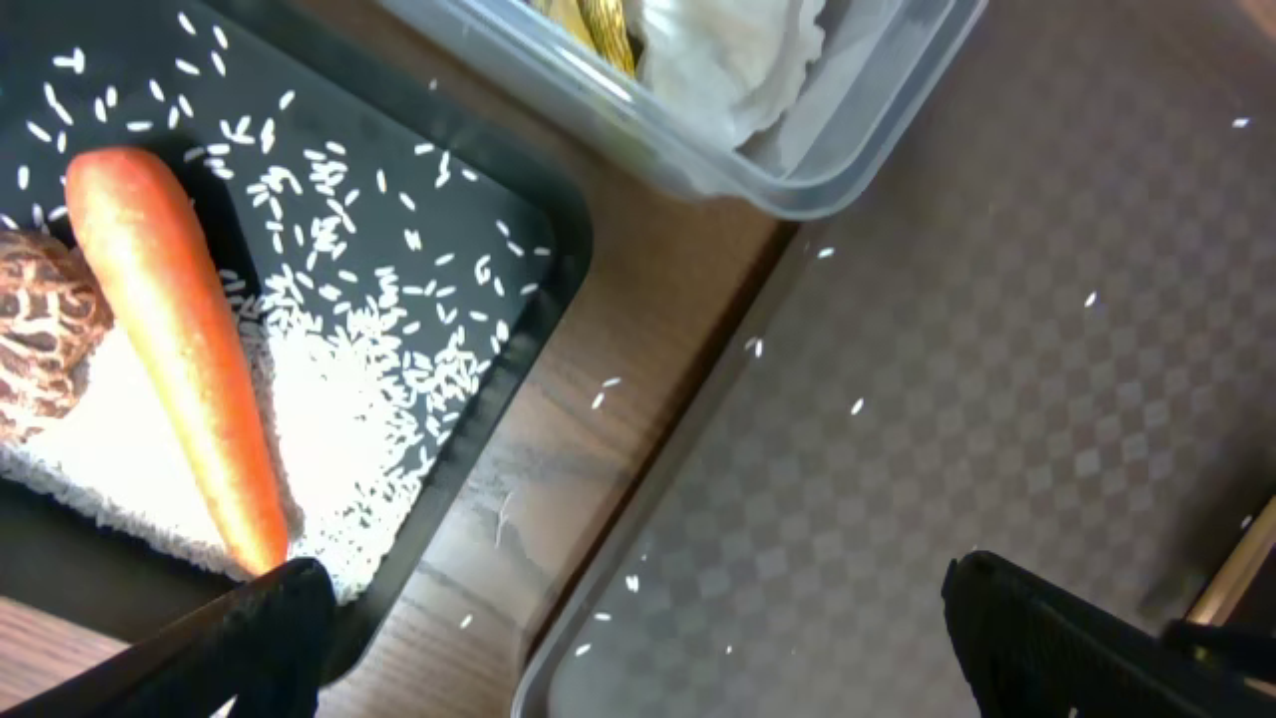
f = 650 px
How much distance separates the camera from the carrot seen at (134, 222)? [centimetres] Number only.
18.7

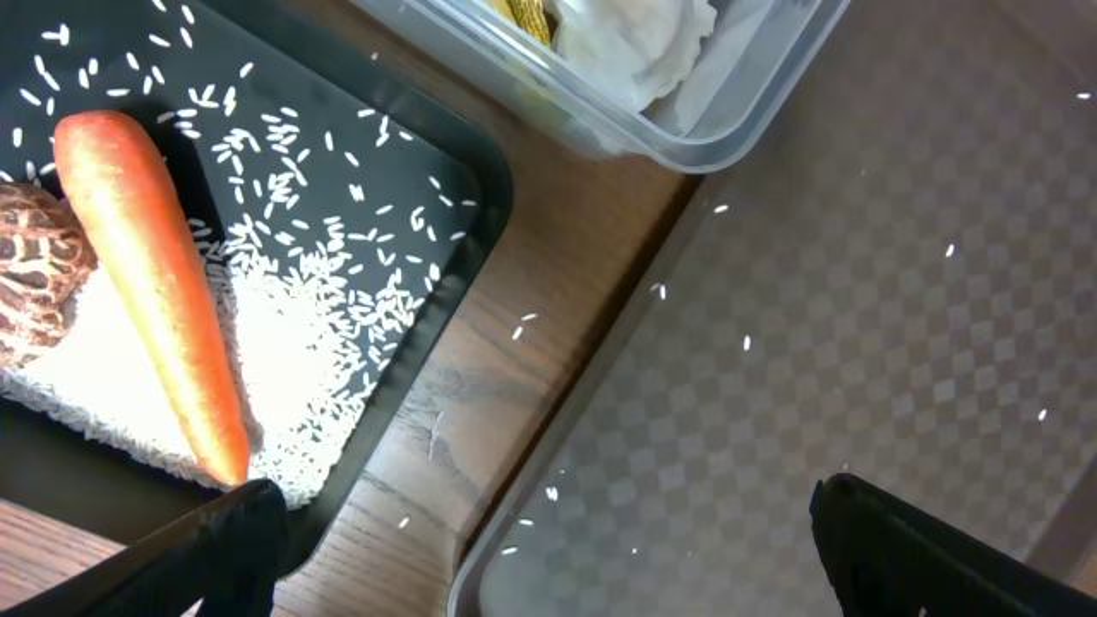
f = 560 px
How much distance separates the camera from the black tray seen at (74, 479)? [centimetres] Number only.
20.6

